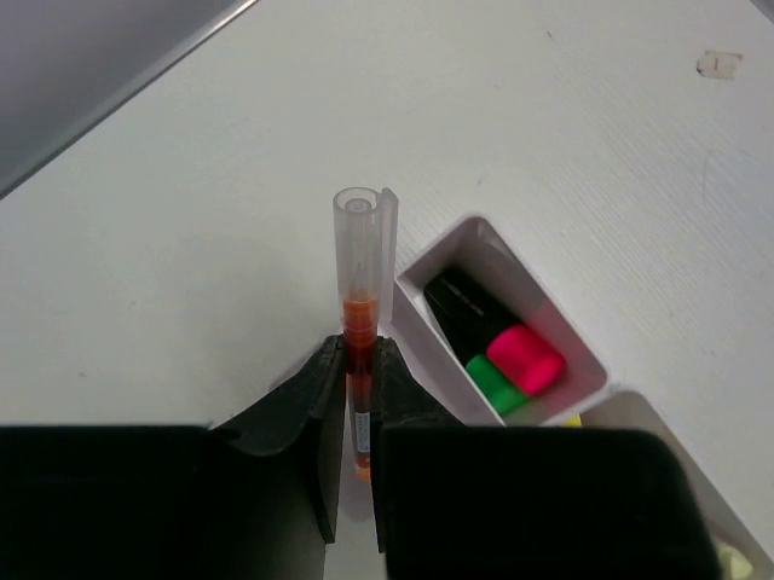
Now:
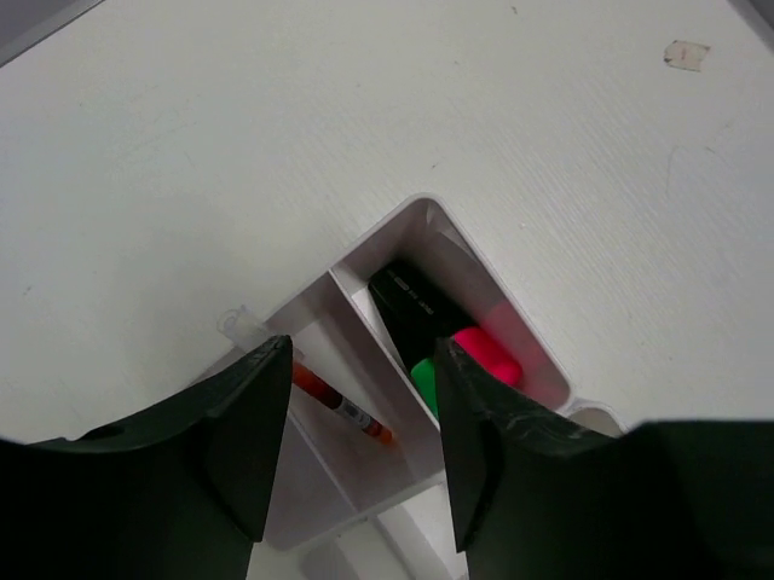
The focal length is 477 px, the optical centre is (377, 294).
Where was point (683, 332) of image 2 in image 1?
[724, 327]
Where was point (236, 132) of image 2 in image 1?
[302, 160]
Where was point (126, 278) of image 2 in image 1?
[212, 292]
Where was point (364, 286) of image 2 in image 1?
[420, 293]
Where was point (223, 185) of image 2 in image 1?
[292, 208]
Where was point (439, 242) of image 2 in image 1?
[488, 252]
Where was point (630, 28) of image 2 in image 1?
[661, 43]
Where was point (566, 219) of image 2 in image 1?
[605, 225]
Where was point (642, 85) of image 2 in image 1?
[675, 95]
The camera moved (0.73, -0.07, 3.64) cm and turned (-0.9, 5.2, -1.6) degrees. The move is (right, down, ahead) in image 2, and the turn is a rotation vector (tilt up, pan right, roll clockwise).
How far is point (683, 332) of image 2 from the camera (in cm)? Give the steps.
Same point in image 1: (724, 327)
Lens distortion: small
Without the rotation = (724, 327) rotated by (0.9, -5.2, 1.6) degrees = (661, 326)
Disparity in x = 661 - 683 = -22 px
Pixels from centre = 661 - 377 = 284 px
Depth = (focal length · move right - pixels from centre · move ahead) / disparity = (477 · 0.73 - 284 · 3.64) / (-22) = (348.21 - 1033.76) / (-22) = -685.55 / (-22) = 31.2 cm
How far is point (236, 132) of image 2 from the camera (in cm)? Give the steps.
Same point in image 1: (302, 160)
Lens distortion: small
Without the rotation = (302, 160) rotated by (0.9, -5.2, 1.6) degrees = (260, 147)
Disparity in x = 260 - 236 = 24 px
Pixels from centre = 260 - 377 = -117 px
Depth = (focal length · move right - pixels from centre · move ahead) / disparity = (477 · 0.73 - (-117) · 3.64) / 24 = (348.21 - (-425.88)) / 24 = 774.09 / 24 = 32.3 cm
